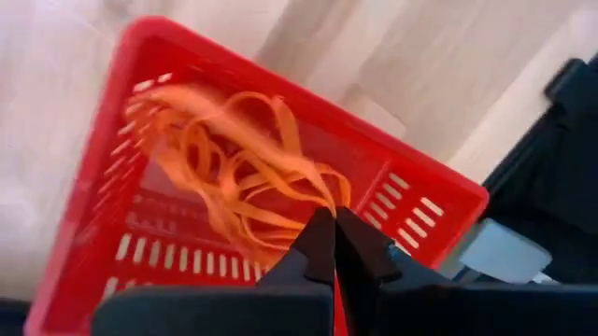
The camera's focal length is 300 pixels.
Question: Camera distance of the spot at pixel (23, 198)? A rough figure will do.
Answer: About 13 centimetres.

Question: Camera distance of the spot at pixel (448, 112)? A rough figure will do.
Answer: About 18 centimetres.

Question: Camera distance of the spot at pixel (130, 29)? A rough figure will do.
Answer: About 7 centimetres.

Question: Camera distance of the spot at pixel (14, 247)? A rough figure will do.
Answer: About 14 centimetres.

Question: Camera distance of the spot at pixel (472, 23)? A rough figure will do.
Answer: About 16 centimetres.

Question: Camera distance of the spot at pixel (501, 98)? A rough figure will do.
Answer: About 19 centimetres.

